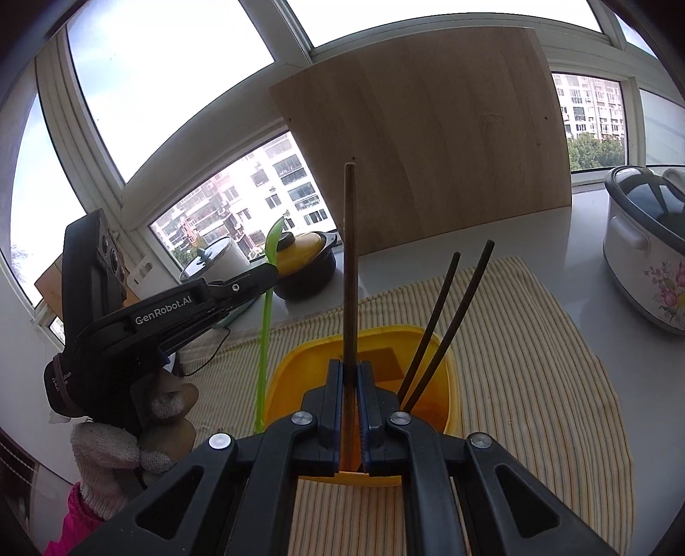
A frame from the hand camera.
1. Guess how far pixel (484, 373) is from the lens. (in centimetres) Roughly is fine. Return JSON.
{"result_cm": 27}
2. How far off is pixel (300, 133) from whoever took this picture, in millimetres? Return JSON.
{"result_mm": 424}
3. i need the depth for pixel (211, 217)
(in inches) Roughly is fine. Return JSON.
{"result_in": 26}
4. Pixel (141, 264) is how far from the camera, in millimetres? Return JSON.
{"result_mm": 655}
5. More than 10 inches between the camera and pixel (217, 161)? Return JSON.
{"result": true}
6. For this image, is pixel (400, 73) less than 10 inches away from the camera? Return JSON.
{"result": false}
